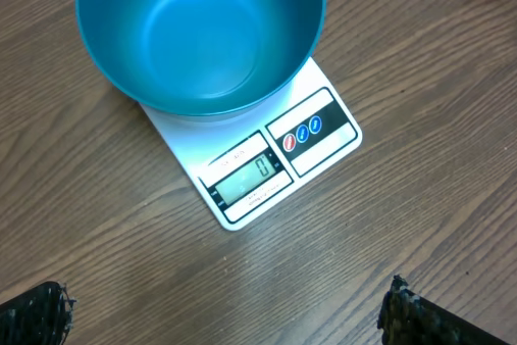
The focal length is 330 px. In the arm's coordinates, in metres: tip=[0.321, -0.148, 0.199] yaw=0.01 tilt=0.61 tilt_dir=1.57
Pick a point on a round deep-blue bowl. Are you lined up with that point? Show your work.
Round deep-blue bowl: at (198, 56)
Where the gripper would land if it went straight down: (224, 257)
Offset right in the image ≈ -0.024 m
Offset up in the image ≈ 0.169 m
Image right, in the arm's axes = (cos(yaw), sin(yaw)) = (cos(0.01), sin(0.01)) = (1.000, 0.010)
Image up, in the arm's axes = (-sin(yaw), cos(yaw)) = (-0.010, 1.000)
Move = offset right × image right + offset up × image up = -0.024 × (1.000, 0.010) + 0.169 × (-0.010, 1.000) = (-0.026, 0.169) m
Target = tip + move = (0.321, -0.148) + (-0.026, 0.169) = (0.295, 0.021) m
Length of the move = √((-0.026)² + 0.169²) = 0.171 m
Lined up (within 0.02 m)? 0.171 ≥ 0.02, so no
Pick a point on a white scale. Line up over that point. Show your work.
White scale: at (252, 153)
Where the gripper would land if it went straight down: (224, 257)
Offset right in the image ≈ 0.023 m
Offset up in the image ≈ 0.090 m
Image right, in the arm's axes = (cos(yaw), sin(yaw)) = (cos(0.01), sin(0.01)) = (1.000, 0.010)
Image up, in the arm's axes = (-sin(yaw), cos(yaw)) = (-0.010, 1.000)
Move = offset right × image right + offset up × image up = 0.023 × (1.000, 0.010) + 0.090 × (-0.010, 1.000) = (0.022, 0.090) m
Target = tip + move = (0.321, -0.148) + (0.022, 0.090) = (0.343, -0.058) m
Length of the move = √(0.022² + 0.090²) = 0.093 m
Already lined up (within 0.02 m)? 0.093 ≥ 0.02, so no
